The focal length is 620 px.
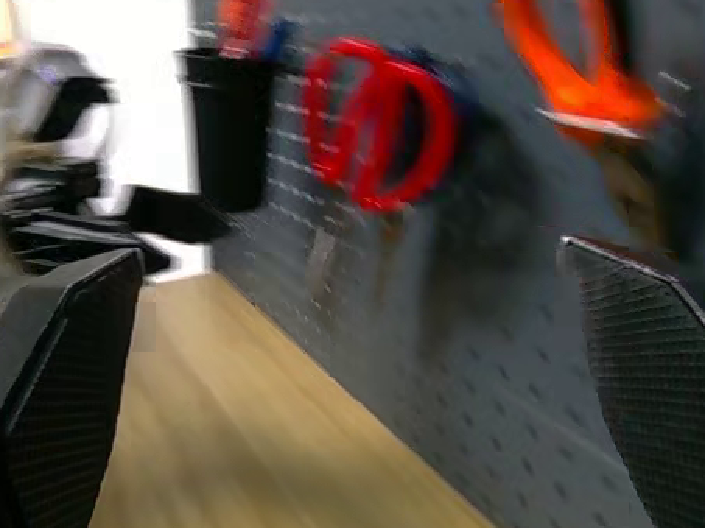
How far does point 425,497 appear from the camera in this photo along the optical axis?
418 mm

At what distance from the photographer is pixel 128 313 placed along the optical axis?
0.304 ft

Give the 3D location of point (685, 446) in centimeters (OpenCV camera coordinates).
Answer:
(4.0, 2.2, 7.8)

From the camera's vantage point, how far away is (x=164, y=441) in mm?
488

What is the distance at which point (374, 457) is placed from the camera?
1.495 feet

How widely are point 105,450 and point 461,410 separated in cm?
36.2

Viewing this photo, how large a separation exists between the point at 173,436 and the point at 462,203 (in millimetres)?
304

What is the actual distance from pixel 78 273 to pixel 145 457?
0.436m

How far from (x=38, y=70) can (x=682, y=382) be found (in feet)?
1.188

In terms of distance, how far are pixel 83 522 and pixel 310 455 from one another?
40.5cm

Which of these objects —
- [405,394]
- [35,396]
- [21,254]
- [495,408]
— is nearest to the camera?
[35,396]

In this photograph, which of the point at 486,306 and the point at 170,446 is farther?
the point at 170,446

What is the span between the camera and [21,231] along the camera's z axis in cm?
32.1

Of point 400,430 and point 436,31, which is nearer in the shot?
point 436,31

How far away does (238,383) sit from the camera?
0.557 meters

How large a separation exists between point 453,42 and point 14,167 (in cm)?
26.1

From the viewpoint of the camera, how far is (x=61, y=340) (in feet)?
0.225

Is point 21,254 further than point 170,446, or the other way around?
point 170,446

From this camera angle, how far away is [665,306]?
0.263 ft

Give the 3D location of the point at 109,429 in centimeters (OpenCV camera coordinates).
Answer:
(-3.4, 2.3, 8.4)

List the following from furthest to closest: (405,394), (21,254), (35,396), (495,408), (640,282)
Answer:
(405,394), (495,408), (21,254), (640,282), (35,396)

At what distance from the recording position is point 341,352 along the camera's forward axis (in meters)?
0.552

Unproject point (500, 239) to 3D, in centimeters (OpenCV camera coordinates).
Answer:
(7.9, -1.4, 33.8)
